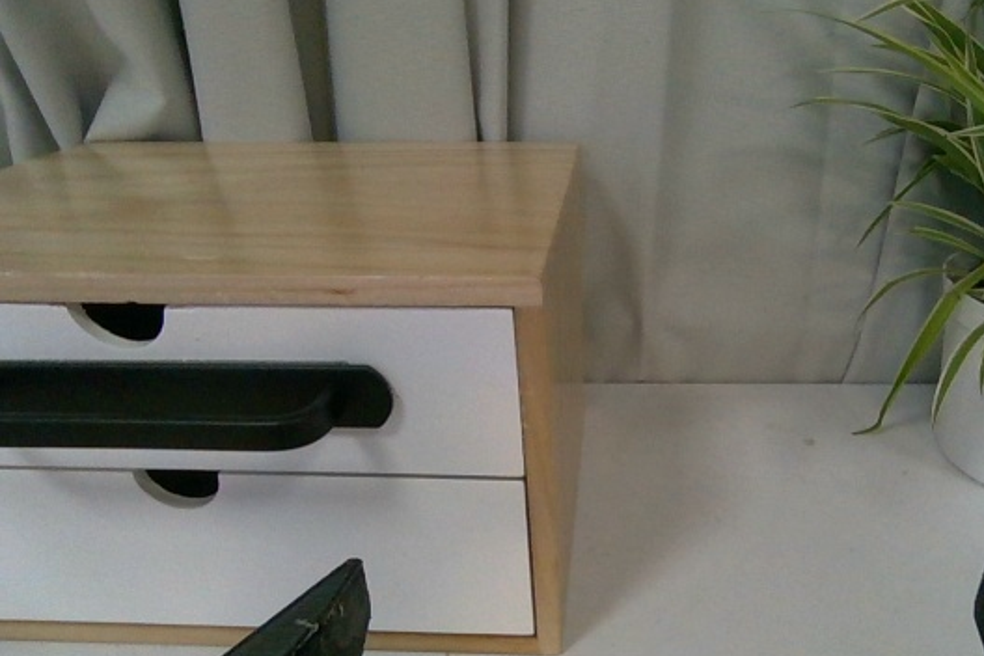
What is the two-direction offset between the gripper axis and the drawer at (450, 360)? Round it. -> 7 cm left, 6 cm down
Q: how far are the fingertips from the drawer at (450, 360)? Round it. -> 21 cm
